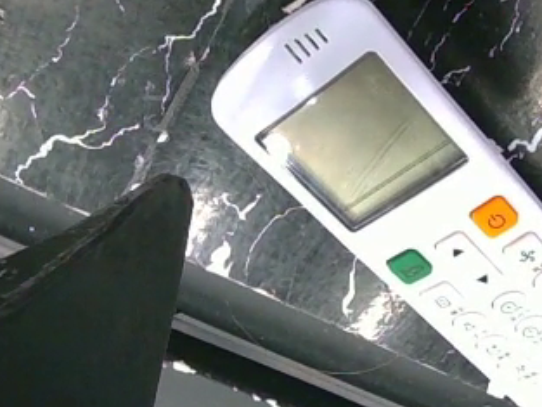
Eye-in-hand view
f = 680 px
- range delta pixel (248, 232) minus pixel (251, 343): -39 mm
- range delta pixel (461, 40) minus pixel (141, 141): -33 mm
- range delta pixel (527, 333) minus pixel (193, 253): -30 mm
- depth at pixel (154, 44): 173 mm
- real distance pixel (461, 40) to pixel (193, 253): 103 mm
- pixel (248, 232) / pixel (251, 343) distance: 55 mm
